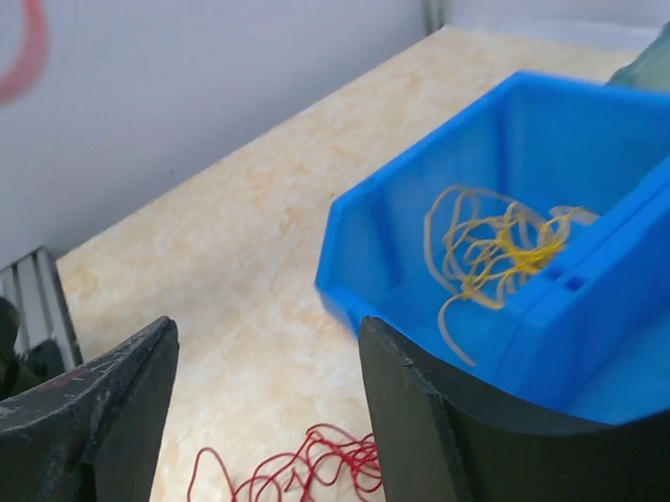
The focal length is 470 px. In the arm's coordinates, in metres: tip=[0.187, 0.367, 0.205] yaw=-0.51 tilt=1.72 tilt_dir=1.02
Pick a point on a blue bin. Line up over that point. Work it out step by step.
Blue bin: at (566, 142)
Going straight down, the gripper lands: below the image
Offset right in the image ~ 0.203 m
Offset up in the image ~ 0.237 m
Image right, in the arm's axes = (cos(yaw), sin(yaw)) = (cos(-0.51), sin(-0.51)) = (0.873, -0.488)
Image up, in the arm's axes = (-sin(yaw), cos(yaw)) = (0.488, 0.873)
Move = offset right * image right + offset up * image up = 0.203 * (0.873, -0.488) + 0.237 * (0.488, 0.873) = (0.293, 0.108) m
New position = tip + move = (0.187, 0.367) + (0.293, 0.108) = (0.480, 0.475) m
Distance to move = sqrt(0.293**2 + 0.108**2) = 0.312 m
Lined up to begin with (within 0.02 m)? 0.312 >= 0.02, so no
